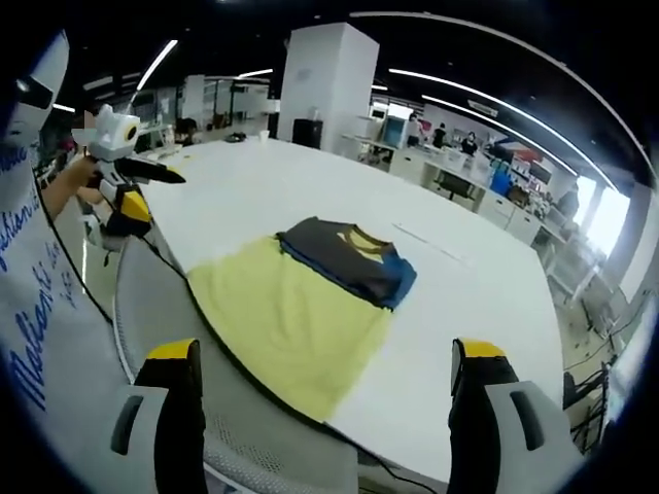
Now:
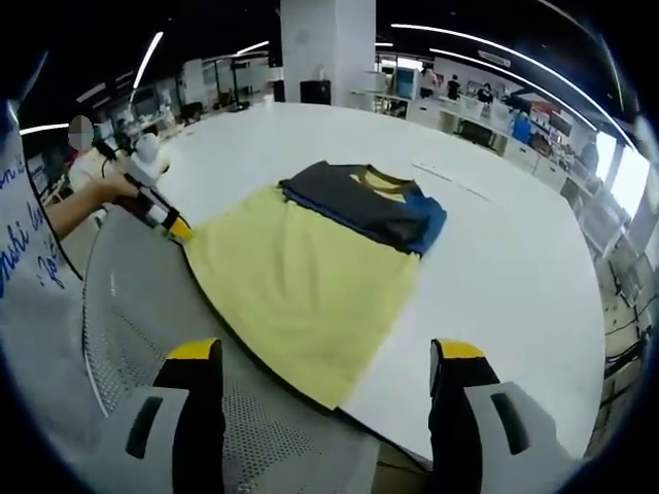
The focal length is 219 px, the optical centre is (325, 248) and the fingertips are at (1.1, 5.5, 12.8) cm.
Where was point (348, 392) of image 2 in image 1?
[332, 409]
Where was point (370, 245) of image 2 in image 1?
[352, 299]
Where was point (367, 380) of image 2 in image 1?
[347, 401]
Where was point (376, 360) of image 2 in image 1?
[355, 388]
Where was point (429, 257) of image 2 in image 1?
[399, 312]
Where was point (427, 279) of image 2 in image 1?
[398, 330]
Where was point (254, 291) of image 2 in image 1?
[257, 331]
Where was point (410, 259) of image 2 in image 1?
[383, 313]
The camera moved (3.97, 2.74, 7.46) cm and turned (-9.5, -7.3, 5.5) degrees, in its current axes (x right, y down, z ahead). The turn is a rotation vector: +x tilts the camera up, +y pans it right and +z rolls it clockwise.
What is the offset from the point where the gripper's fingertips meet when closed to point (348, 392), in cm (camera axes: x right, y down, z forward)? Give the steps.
Match in image 1: (332, 409)
Lens distortion: too large to triangulate
Estimated depth ~ 18.9 cm
Right of the camera ~ 2.4 cm
Down from the camera ~ 14.9 cm
Offset = (right, down, depth) - fingertips = (2.4, 14.9, 18.9) - (1.1, 5.5, 12.8) = (1.3, 9.4, 6.1) cm
Between the fingers? no
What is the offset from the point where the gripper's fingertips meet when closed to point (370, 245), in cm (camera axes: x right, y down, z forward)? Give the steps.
Match in image 1: (352, 299)
Lens distortion: too large to triangulate
Estimated depth ~ 33.3 cm
Right of the camera = (x - centre x) * depth / focal length = (370 - 325) * 33.3 / 219 = 6.8 cm
Down from the camera = (y - centre y) * depth / focal length = (245 - 248) * 33.3 / 219 = -0.5 cm
Offset = (right, down, depth) - fingertips = (6.8, -0.5, 33.3) - (1.1, 5.5, 12.8) = (5.7, -6.0, 20.5) cm
Between the fingers? no
